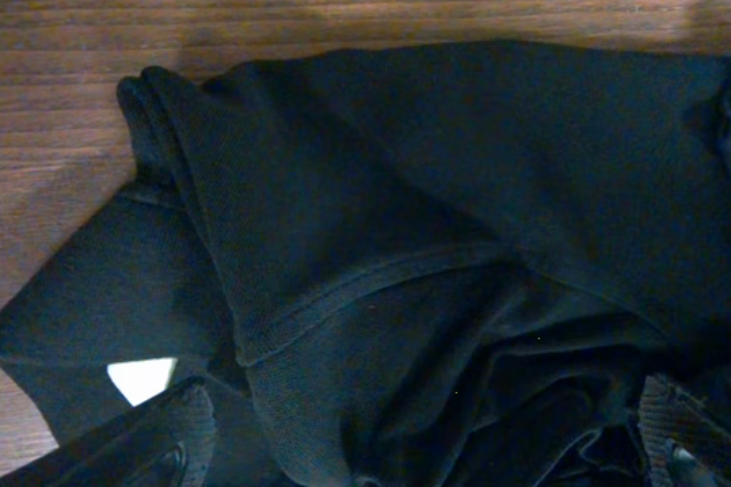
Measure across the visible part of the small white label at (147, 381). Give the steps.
True span ≈ 2.1 cm
Endpoints: (114, 385), (170, 380)
Span in the image = √((170 − 114)² + (385 − 380)²) = 56 px
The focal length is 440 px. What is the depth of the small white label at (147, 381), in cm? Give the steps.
Distance from the camera = focal length × true span ÷ span in the image = 440 × 2.1 ÷ 56 = 16.5 cm
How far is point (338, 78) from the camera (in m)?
0.141
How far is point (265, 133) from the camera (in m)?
0.130
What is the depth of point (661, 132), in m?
0.153
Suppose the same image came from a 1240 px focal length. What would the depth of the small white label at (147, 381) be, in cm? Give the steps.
Distance from the camera = focal length × true span ÷ span in the image = 1240 × 2.1 ÷ 56 = 46.5 cm
